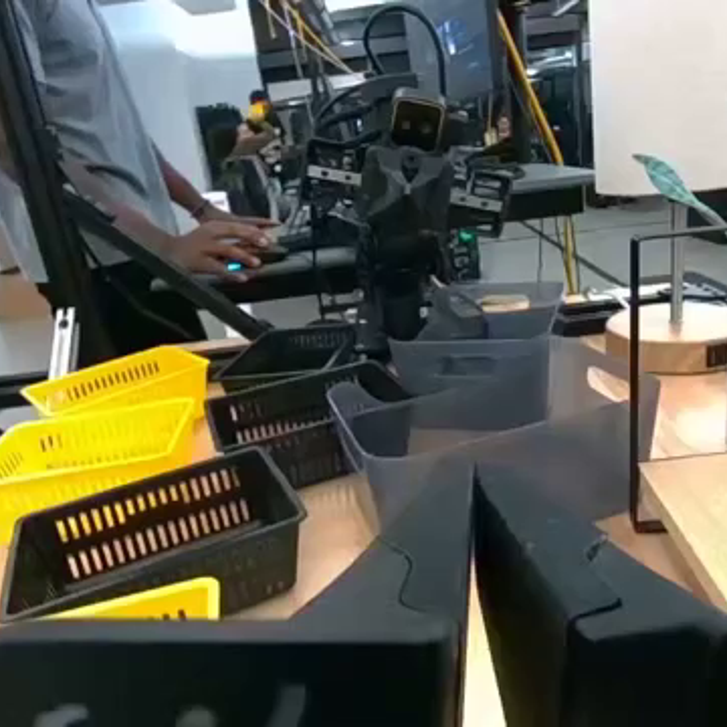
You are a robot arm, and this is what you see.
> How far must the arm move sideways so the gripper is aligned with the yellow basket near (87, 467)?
23.7 cm to the left
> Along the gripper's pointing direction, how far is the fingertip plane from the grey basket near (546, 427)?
24.7 cm
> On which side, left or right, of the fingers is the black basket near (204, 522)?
left
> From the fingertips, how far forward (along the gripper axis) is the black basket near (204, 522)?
28.3 cm
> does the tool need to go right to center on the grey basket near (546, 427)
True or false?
true
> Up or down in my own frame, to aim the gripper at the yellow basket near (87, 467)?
down
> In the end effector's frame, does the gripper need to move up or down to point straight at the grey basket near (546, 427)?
down
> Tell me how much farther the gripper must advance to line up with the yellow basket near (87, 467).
30.4 cm
